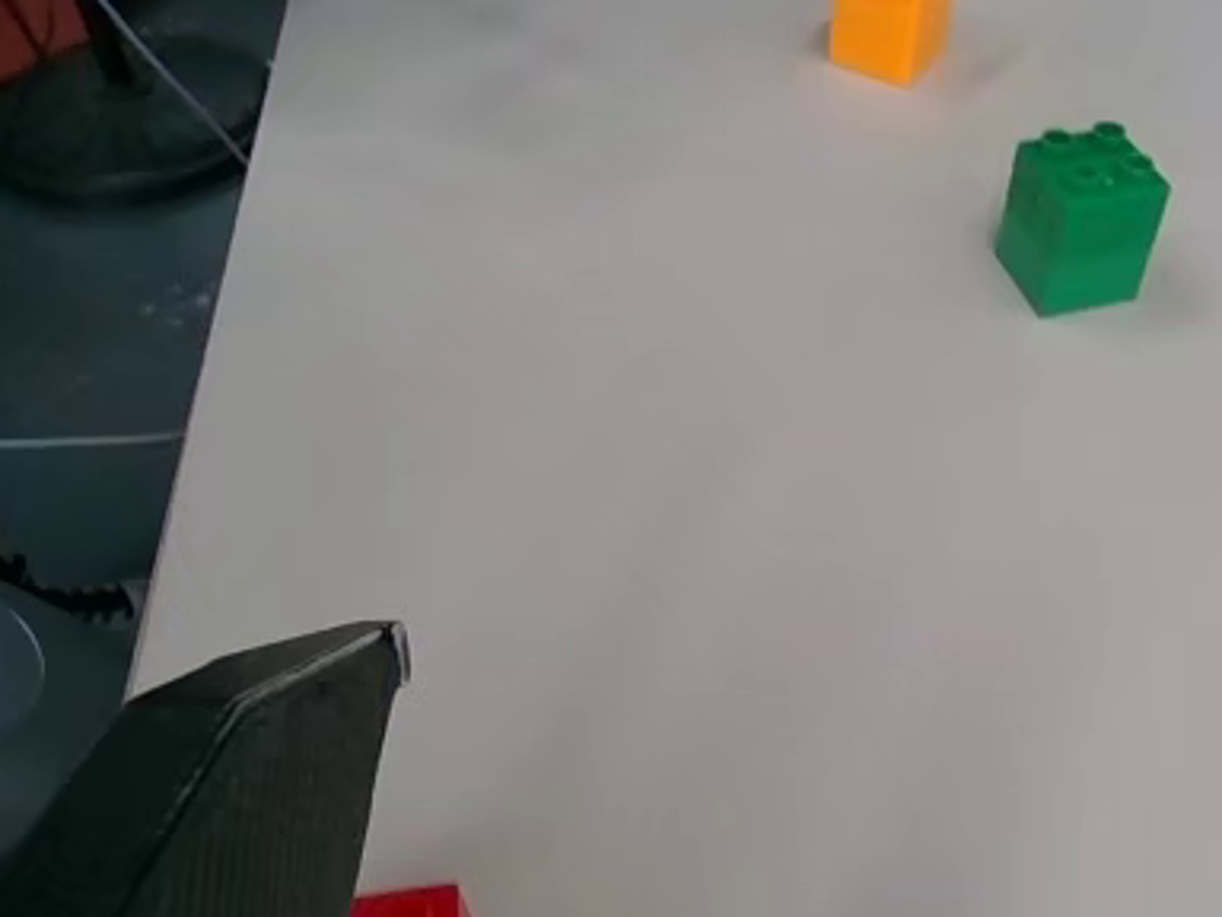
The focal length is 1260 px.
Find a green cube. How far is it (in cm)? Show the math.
Pixel: (1083, 211)
Edge pixels: (1059, 315), (1103, 122)
Apparent span = sqrt((1103 - 1059)^2 + (315 - 122)^2) = 198 px
True span ≈ 5.1 cm
Distance from the camera = focal length * true span / apparent span = 1260 * 5.1 / 198 = 32.5 cm
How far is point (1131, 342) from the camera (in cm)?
33.7
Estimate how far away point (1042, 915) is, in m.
0.232
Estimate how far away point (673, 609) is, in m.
0.278
